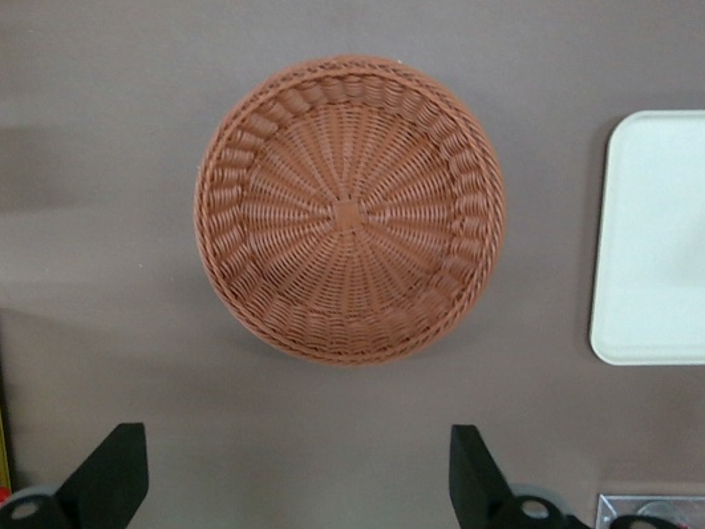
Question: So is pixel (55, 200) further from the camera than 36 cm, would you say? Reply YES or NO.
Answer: YES.

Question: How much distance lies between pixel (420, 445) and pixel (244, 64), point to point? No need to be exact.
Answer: 46 cm.

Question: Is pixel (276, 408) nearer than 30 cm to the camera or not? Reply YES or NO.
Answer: NO.

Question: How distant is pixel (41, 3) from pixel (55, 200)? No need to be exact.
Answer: 19 cm.

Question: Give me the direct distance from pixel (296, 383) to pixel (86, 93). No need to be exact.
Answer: 38 cm.

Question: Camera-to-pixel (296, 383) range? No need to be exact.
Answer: 58 cm.

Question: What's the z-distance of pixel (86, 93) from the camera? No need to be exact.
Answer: 52 cm.

